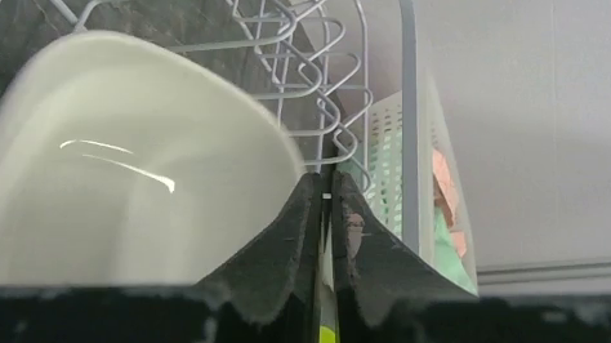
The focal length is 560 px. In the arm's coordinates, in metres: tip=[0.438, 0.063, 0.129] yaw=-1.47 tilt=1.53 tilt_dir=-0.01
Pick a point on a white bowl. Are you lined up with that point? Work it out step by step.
White bowl: pixel (80, 203)
Where the gripper would land if lowered straight down: (69, 226)
Offset right in the picture ≈ 0.001 m
Offset up in the picture ≈ 0.007 m
Picture right, in the arm's axes = (cos(yaw), sin(yaw)) = (cos(-1.47), sin(-1.47)) = (0.101, -0.995)
Picture up, in the arm's axes = (-sin(yaw), cos(yaw)) = (0.995, 0.101)
Move = offset right × picture right + offset up × picture up = 0.001 × (0.101, -0.995) + 0.007 × (0.995, 0.101) = (0.007, 0.000) m
Goal = tip + move = (0.438, 0.063) + (0.007, 0.000) = (0.445, 0.063) m
Distance to move = √(0.007² + 0.000²) = 0.007 m
Lined up (within 0.02 m)? 0.007 < 0.02, so yes
